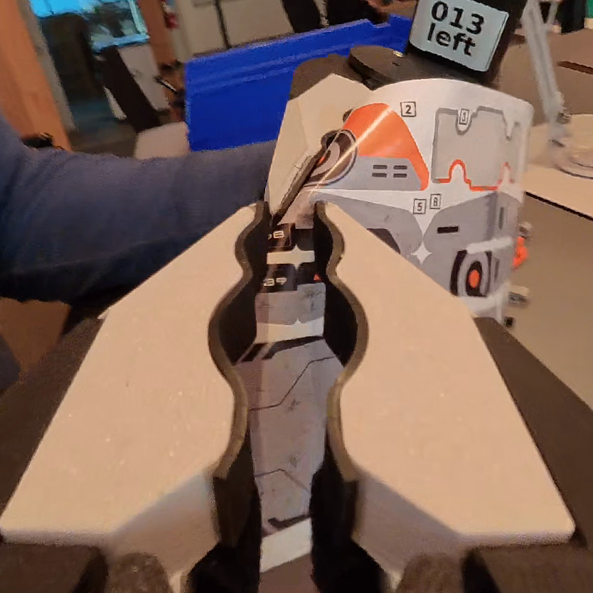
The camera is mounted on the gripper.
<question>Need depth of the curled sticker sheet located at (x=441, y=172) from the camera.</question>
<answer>Approximately 6.3 inches</answer>
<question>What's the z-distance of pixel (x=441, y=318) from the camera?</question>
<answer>Approximately 3.8 inches</answer>
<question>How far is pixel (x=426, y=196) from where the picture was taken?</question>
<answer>Approximately 6.2 inches</answer>
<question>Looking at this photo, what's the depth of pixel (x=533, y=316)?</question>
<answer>Approximately 12.8 inches</answer>
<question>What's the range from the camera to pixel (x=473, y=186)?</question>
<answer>Approximately 6.5 inches</answer>
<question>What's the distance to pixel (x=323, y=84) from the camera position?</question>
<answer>Approximately 8.4 inches</answer>
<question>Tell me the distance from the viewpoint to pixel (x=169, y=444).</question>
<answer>Approximately 2.9 inches</answer>
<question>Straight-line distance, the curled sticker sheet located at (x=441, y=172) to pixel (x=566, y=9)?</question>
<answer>Approximately 48.9 inches</answer>
